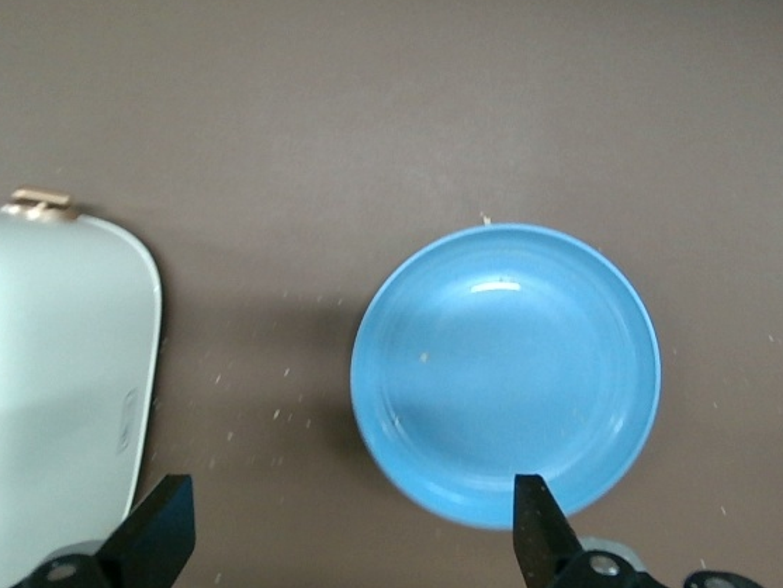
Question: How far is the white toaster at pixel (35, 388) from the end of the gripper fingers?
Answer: 164 mm

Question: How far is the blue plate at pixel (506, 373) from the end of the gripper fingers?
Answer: 221 mm

